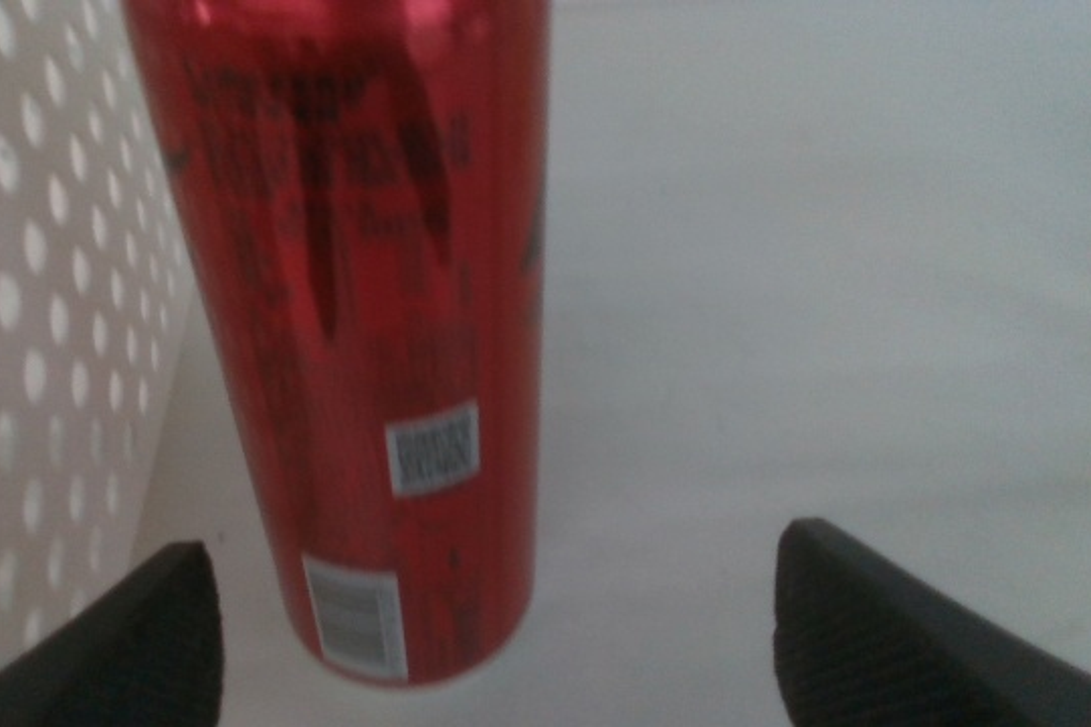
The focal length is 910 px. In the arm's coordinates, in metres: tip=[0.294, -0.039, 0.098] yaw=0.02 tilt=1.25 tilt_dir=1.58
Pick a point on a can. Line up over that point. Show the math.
Can: at (362, 303)
Going straight down, the gripper lands: below the picture
Offset right in the picture ~ -0.019 m
Offset up in the picture ~ 0.032 m
Picture right, in the arm's axes = (cos(yaw), sin(yaw)) = (cos(0.02), sin(0.02)) = (1.000, 0.020)
Picture up, in the arm's axes = (-sin(yaw), cos(yaw)) = (-0.020, 1.000)
Move = offset right * picture right + offset up * picture up = -0.019 * (1.000, 0.020) + 0.032 * (-0.020, 1.000) = (-0.020, 0.032) m
Target = tip + move = (0.294, -0.039) + (-0.020, 0.032) = (0.274, -0.007) m
Length of the move = sqrt((-0.020)**2 + 0.032**2) = 0.038 m
Already lined up (within 0.02 m)? 0.038 >= 0.02, so no
